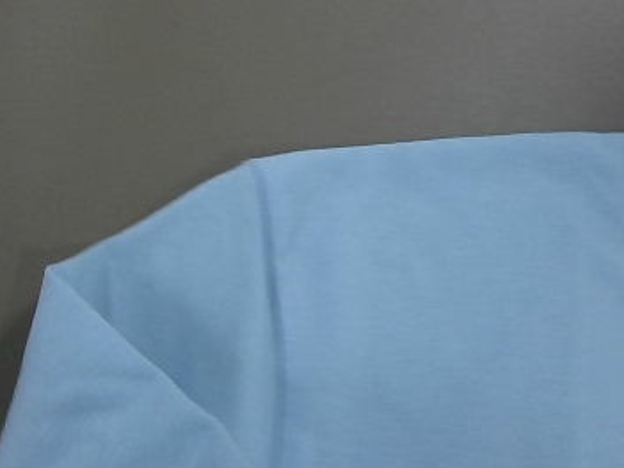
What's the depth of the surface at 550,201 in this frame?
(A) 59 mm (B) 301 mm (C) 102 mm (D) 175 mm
B

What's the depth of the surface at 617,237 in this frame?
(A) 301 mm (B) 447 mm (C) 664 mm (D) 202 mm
A

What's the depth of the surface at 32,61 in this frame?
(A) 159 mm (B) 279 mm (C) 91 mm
B

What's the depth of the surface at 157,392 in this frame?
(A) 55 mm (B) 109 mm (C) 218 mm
C

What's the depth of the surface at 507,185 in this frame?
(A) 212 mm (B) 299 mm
B

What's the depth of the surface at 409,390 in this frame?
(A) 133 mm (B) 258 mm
B

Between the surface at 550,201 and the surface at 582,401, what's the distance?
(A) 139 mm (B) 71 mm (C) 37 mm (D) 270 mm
B

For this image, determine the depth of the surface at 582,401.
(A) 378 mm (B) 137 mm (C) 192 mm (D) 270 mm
D

